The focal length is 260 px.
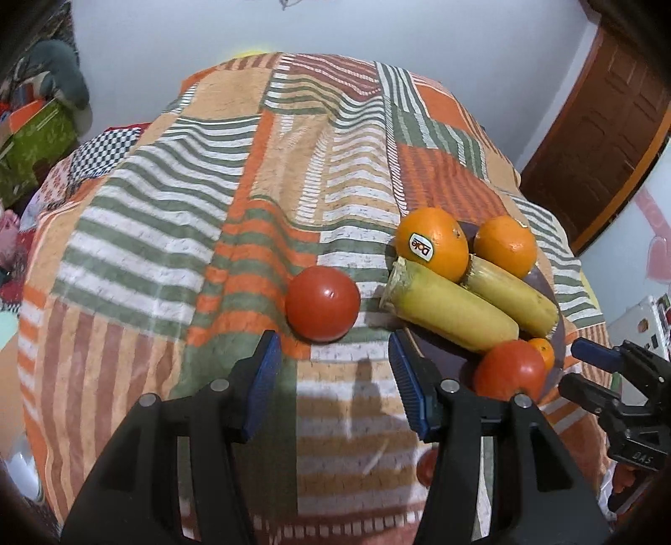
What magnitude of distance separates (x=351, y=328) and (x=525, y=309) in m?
0.144

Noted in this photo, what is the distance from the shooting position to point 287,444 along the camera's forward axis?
4.54 inches

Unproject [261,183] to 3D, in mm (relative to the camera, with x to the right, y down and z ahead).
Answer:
(-63, -73, 200)

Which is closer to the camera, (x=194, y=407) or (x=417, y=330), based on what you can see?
(x=194, y=407)

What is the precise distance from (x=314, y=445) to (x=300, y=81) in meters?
0.431

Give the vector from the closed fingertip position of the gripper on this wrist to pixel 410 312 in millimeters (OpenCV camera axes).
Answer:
(44, -10, 15)

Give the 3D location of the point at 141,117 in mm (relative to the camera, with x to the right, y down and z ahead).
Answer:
(-948, -743, 806)

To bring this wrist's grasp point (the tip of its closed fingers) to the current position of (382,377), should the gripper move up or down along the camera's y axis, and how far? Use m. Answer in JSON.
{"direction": "down", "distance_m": 0.033}

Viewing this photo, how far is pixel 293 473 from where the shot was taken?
0.105 m

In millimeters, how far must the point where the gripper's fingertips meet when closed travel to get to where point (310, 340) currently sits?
39

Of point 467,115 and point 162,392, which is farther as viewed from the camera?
point 467,115

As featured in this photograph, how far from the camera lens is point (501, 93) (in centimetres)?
111.1

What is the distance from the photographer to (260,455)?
0.106m

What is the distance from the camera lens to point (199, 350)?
0.129m

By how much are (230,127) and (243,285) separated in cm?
24.3

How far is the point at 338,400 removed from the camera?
0.462 feet

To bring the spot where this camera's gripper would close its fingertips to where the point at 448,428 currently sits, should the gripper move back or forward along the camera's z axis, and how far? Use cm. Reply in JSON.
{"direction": "back", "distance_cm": 7.5}

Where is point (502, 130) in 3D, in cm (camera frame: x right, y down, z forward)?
(120.1, -102.0, 138.3)

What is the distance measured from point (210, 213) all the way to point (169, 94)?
1171mm

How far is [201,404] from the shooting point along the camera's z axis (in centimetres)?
6.3

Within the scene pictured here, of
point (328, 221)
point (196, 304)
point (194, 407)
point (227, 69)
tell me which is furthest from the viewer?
point (227, 69)

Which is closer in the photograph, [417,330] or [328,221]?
[417,330]

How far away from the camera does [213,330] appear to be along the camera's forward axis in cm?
12.7

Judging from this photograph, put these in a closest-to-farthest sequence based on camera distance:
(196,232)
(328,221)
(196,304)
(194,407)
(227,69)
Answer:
(194,407)
(196,304)
(196,232)
(328,221)
(227,69)

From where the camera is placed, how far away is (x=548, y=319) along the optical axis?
161 mm

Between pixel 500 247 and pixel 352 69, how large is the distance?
448 millimetres

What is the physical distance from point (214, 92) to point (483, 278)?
1.355ft
